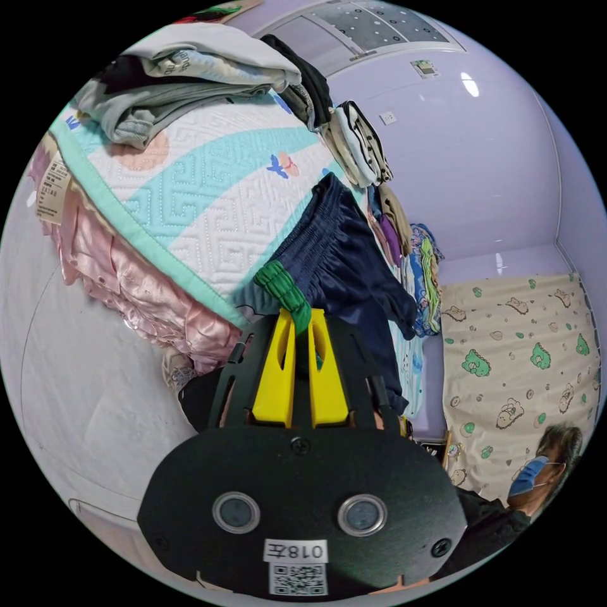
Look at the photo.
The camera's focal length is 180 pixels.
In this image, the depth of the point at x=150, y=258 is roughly 0.17 metres.
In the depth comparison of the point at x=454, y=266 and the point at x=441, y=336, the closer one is the point at x=441, y=336.
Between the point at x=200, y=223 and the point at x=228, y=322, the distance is 0.16 metres.
